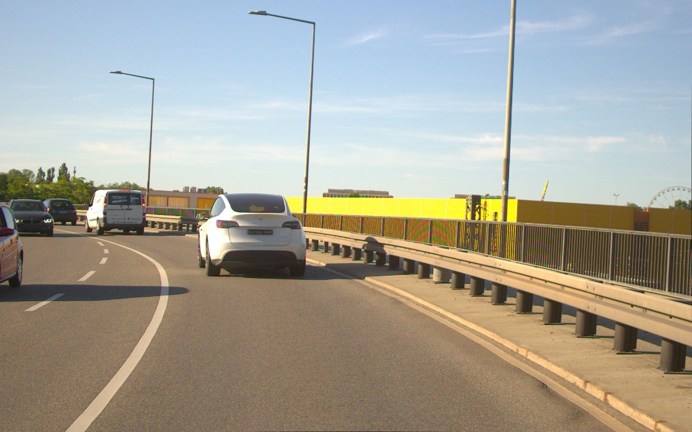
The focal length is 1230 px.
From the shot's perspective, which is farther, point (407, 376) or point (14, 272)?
point (14, 272)

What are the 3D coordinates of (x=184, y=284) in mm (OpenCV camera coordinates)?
(-2611, 1184, 20287)

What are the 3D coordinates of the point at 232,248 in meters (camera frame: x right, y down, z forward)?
(-2.05, 0.69, 22.77)

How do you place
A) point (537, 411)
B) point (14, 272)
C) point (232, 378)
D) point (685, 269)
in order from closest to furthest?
1. point (537, 411)
2. point (232, 378)
3. point (685, 269)
4. point (14, 272)

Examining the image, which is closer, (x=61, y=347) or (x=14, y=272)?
(x=61, y=347)

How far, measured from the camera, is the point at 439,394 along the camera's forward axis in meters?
9.56

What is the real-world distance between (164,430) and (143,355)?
142 inches

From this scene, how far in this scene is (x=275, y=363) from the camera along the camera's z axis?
11022mm

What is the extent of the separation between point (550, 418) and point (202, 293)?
10.8 meters

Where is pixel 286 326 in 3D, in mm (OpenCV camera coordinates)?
(-666, 1329, 14376)

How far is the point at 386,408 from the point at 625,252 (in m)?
12.2

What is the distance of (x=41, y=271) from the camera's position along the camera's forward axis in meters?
23.4

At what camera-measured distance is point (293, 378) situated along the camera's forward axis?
10.3 meters

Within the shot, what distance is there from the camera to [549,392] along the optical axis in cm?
951

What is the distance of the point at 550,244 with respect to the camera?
24349mm

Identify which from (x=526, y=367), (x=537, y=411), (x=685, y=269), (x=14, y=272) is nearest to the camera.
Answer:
(x=537, y=411)

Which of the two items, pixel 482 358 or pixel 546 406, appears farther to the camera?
pixel 482 358

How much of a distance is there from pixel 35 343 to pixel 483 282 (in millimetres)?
7764

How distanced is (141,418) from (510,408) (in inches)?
105

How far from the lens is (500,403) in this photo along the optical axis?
9.17 m

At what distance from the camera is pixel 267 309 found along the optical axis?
641 inches

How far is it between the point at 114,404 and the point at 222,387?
1.22m

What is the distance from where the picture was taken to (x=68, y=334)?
13233mm
